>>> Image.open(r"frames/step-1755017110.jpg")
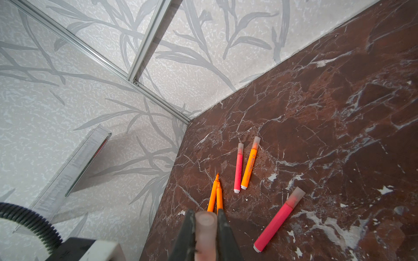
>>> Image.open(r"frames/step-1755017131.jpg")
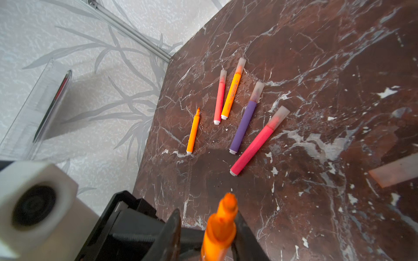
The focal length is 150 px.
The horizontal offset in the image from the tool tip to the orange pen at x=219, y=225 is 8 mm to the right.
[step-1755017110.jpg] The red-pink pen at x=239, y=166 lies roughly 319 mm from the fingertips.
